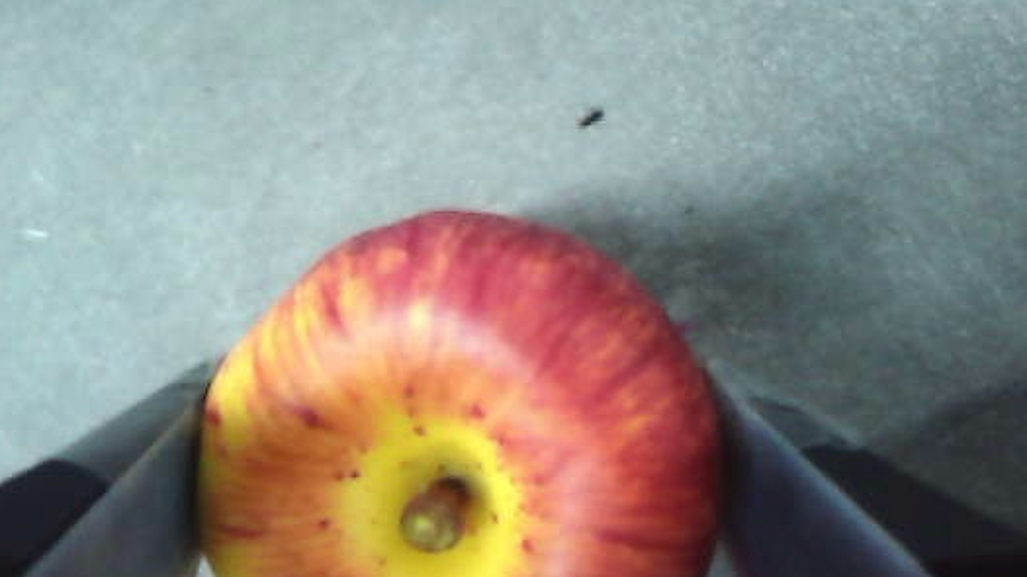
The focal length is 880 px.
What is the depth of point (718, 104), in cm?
16.1
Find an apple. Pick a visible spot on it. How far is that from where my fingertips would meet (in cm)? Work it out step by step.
Where the fingertips would meet: at (464, 379), depth ≈ 13.4 cm
Apple: at (470, 417), depth ≈ 9.9 cm
Forward = object depth − fingertip depth = 9.9 − 13.4 = -3.5 cm
Right of the fingertips ≈ 0.1 cm
Down from the fingertips ≈ -0.2 cm
Distance = √(forward² + right² + down²) = √((-3.5)² + 0.1² + (-0.2)²) = 3.5 cm
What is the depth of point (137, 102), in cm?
17.8
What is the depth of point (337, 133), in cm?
17.1
